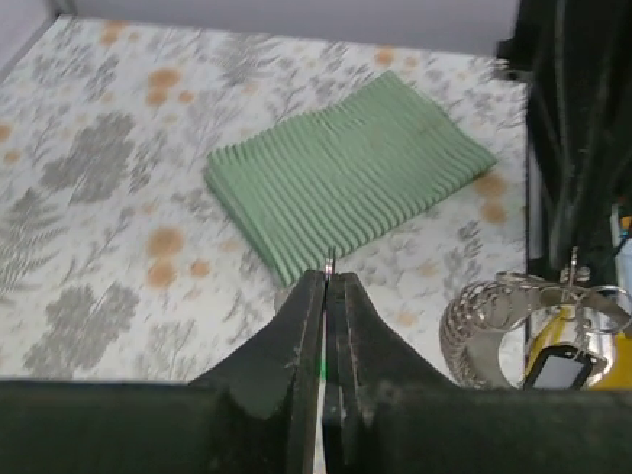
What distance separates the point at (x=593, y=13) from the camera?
18.0 centimeters
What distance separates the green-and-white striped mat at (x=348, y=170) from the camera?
62.9 centimeters
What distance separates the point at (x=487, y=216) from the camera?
59.2 centimeters
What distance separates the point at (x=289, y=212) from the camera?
59.6 centimeters
